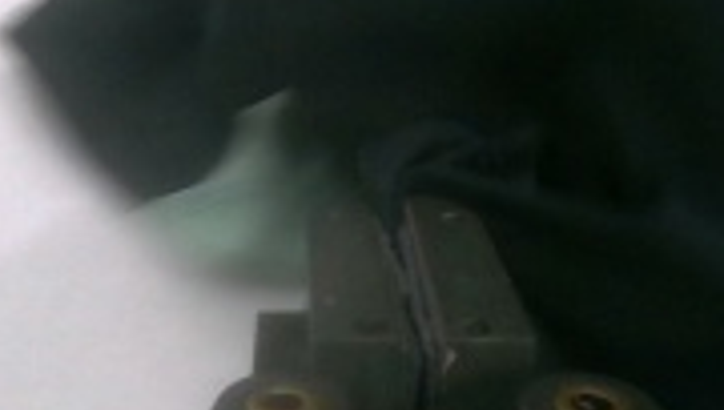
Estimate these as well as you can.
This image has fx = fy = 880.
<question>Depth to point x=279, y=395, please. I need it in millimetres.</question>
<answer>74 millimetres</answer>
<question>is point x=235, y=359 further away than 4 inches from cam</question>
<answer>yep</answer>
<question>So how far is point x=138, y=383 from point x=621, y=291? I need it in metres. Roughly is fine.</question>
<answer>0.09 metres</answer>
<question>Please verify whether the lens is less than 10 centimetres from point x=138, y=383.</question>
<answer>nope</answer>
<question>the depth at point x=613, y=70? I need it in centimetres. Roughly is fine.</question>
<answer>13 centimetres</answer>
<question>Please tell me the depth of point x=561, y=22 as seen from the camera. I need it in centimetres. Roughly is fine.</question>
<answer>13 centimetres</answer>
